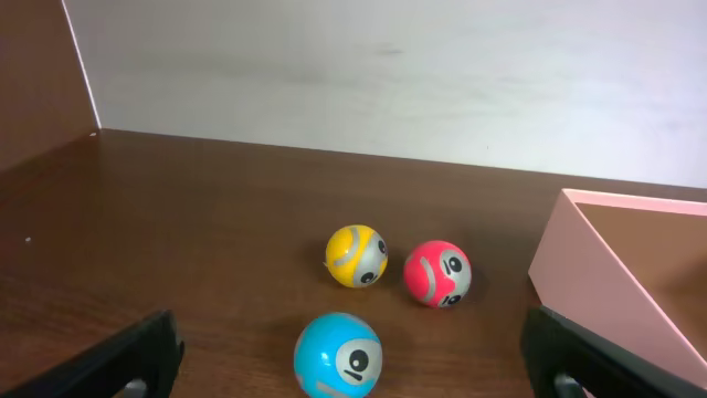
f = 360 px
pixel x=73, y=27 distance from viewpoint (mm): 616
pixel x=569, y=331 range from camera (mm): 76
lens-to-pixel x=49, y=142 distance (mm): 596
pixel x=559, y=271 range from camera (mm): 313
